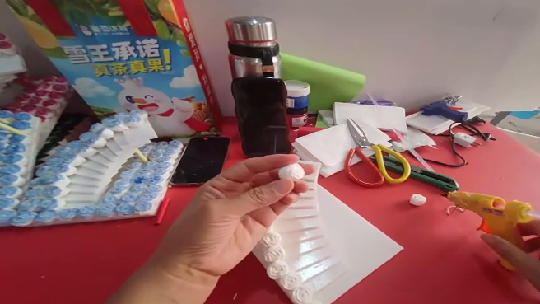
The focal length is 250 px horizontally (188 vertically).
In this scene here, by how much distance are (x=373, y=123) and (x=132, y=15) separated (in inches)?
15.76

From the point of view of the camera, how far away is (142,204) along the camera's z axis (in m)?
0.359

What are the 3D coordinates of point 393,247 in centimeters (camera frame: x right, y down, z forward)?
(14.5, 14.9, 26.8)

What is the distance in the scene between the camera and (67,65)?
0.412m

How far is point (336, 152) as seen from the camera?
16.69 inches

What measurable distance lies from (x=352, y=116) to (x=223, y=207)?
400 millimetres

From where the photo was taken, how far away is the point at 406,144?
0.452m

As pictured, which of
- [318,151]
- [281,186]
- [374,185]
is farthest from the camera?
[318,151]

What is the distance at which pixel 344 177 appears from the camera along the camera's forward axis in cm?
39.4

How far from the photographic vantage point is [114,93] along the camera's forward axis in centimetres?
44.3

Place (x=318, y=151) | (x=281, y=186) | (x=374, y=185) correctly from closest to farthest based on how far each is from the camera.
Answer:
1. (x=281, y=186)
2. (x=374, y=185)
3. (x=318, y=151)

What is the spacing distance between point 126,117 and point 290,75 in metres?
0.292

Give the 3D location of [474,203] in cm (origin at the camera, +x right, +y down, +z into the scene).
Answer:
(25.0, 8.3, 26.5)

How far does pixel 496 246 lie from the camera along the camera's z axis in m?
0.217

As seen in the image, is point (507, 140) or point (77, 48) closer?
point (77, 48)

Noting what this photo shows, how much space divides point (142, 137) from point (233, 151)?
132mm

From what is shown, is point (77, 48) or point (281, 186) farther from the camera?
point (77, 48)

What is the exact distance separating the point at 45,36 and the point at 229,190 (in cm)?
34.9

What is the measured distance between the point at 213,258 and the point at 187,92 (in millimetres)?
344

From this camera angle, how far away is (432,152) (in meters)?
0.437

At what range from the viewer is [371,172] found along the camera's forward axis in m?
0.389

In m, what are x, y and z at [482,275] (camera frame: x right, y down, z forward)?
(0.239, 0.186, 0.233)
